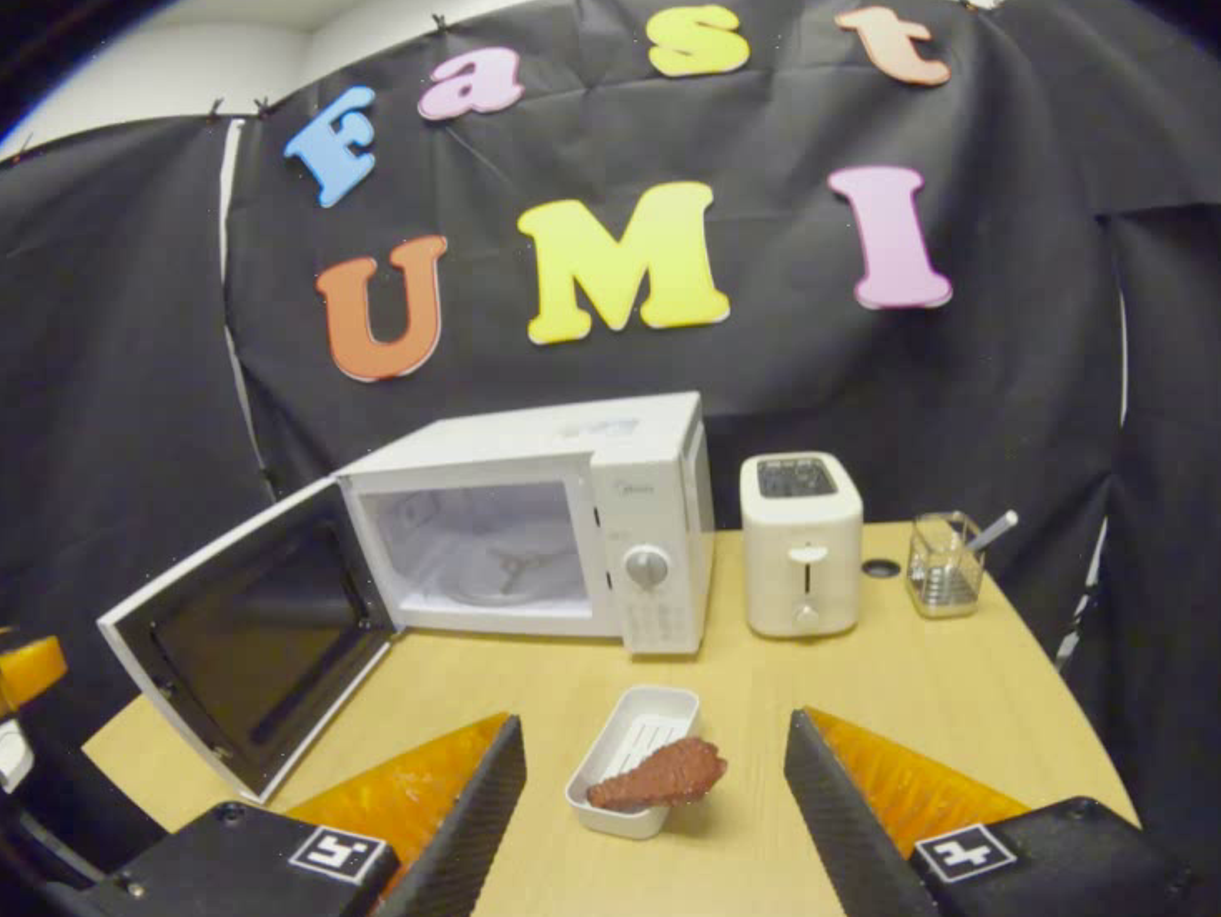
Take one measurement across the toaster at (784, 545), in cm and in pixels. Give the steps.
Real size ≈ 11.9 cm
Endpoints: (744, 548), (859, 540)
Apparent size = √((859 - 744)² + (548 - 540)²) = 115 px
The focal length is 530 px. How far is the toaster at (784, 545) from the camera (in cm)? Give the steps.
Depth = focal length × real size / apparent size = 530 × 11.9 / 115 = 54.8 cm
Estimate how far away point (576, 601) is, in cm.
60.4
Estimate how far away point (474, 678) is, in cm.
54.7
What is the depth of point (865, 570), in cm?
67.8
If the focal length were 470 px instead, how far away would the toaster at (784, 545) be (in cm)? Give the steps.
Depth = focal length × real size / apparent size = 470 × 11.9 / 115 = 48.6 cm
